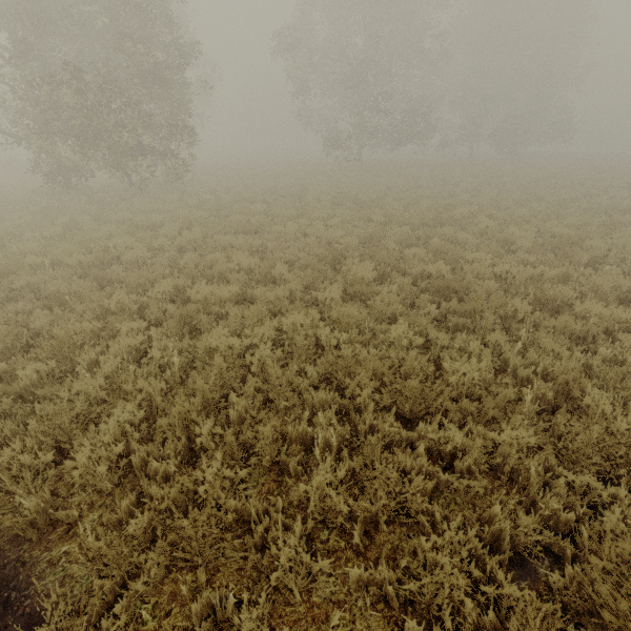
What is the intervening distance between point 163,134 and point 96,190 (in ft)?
20.5

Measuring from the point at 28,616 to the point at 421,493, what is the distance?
3481 millimetres

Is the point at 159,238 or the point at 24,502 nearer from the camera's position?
the point at 24,502

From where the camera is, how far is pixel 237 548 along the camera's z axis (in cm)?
316

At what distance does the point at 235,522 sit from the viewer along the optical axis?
337cm

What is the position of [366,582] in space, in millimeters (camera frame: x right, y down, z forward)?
(425, 2214, 2805)

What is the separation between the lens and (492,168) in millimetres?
28675

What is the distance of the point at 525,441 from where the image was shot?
366cm

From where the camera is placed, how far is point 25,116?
54.1ft

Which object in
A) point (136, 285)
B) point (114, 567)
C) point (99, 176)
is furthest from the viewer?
point (99, 176)

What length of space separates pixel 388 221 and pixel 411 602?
11.5 meters

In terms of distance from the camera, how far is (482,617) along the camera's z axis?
246 cm

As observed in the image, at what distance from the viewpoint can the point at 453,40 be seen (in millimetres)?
33750

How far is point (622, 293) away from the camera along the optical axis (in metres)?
7.01

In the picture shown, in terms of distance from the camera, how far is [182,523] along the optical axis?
8.71 feet

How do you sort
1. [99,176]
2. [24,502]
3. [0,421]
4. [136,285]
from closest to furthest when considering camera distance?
[24,502]
[0,421]
[136,285]
[99,176]

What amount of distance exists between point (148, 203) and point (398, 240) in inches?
512

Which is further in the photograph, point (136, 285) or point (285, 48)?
point (285, 48)

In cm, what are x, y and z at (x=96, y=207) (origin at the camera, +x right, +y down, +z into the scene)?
(-990, -488, 1533)

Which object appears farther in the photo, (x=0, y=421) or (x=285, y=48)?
(x=285, y=48)
